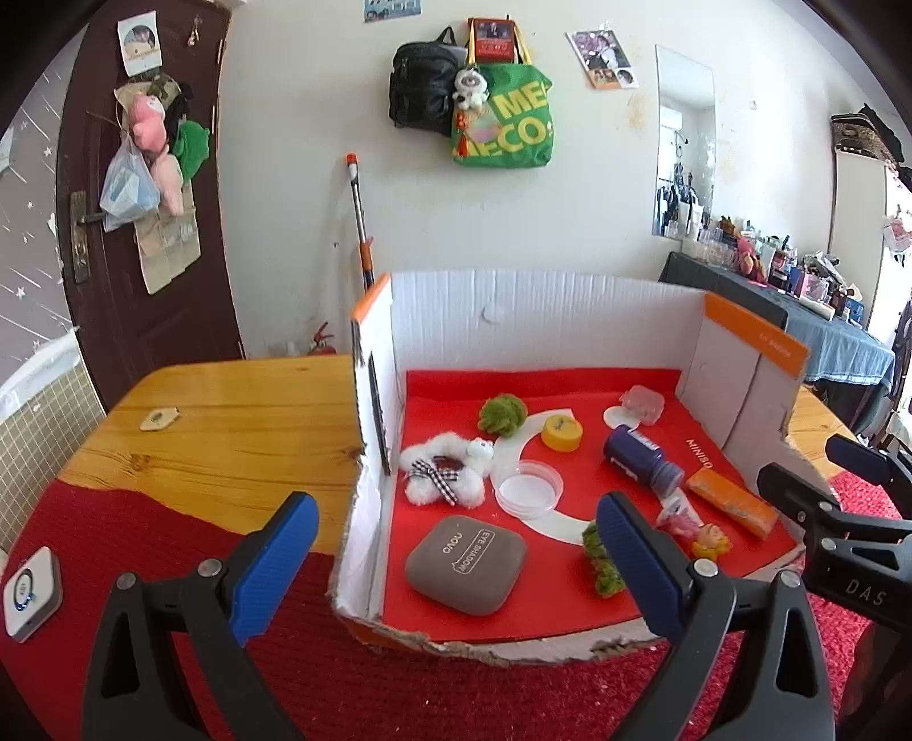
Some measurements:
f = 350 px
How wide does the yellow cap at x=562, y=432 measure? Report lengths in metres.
0.026 m
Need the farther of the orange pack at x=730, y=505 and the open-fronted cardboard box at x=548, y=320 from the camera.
the open-fronted cardboard box
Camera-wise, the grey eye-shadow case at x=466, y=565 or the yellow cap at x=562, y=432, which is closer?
the grey eye-shadow case
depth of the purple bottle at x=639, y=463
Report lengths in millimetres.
193 mm
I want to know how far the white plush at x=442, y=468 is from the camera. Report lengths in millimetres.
203 mm
